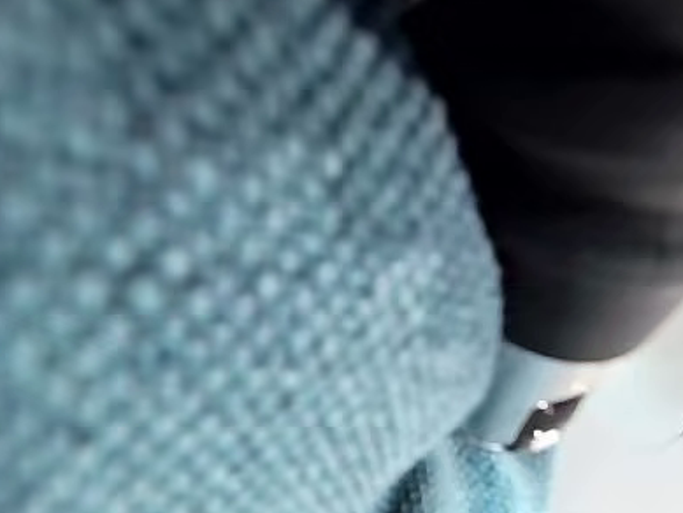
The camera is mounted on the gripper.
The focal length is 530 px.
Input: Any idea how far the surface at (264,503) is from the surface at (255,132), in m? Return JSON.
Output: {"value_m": 0.038}
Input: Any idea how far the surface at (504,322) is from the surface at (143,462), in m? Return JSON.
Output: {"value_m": 0.054}
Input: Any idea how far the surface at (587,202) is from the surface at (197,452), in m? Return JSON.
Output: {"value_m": 0.050}
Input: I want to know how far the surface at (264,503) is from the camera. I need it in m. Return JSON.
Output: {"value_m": 0.055}
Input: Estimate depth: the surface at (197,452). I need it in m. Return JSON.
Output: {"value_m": 0.048}
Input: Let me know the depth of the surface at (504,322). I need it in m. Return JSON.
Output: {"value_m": 0.079}
